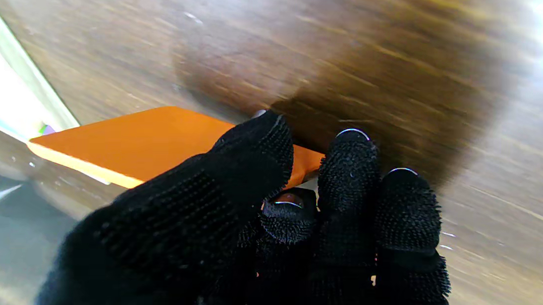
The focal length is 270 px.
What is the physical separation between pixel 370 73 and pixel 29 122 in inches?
9.48

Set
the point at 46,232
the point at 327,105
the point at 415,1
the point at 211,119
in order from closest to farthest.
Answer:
1. the point at 415,1
2. the point at 327,105
3. the point at 211,119
4. the point at 46,232

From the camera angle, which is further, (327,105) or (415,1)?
(327,105)

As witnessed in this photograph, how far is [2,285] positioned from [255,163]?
2.128 ft

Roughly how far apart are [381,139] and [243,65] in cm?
5.3

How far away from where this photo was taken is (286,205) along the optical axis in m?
0.106

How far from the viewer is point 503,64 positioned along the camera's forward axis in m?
0.058

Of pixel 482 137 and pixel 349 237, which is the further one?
pixel 349 237

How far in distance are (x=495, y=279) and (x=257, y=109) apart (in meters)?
0.131

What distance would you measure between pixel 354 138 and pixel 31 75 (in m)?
0.179

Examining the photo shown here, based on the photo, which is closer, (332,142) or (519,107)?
(519,107)

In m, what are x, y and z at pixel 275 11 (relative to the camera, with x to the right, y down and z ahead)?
(0.001, -0.036, 0.072)

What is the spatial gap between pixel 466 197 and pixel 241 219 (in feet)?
0.253

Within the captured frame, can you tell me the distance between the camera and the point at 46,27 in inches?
4.65

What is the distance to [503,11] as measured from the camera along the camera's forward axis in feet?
0.171

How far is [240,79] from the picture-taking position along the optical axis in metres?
0.094

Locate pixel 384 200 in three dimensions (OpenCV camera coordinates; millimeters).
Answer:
(39, 16, 91)

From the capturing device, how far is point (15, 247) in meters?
0.495

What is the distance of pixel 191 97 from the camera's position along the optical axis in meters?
0.112

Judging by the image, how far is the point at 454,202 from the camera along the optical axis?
0.311 ft

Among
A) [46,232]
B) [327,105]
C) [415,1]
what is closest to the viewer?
[415,1]

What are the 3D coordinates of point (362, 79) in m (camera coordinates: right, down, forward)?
(0.025, -0.020, 0.075)

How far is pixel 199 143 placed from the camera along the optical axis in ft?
0.348
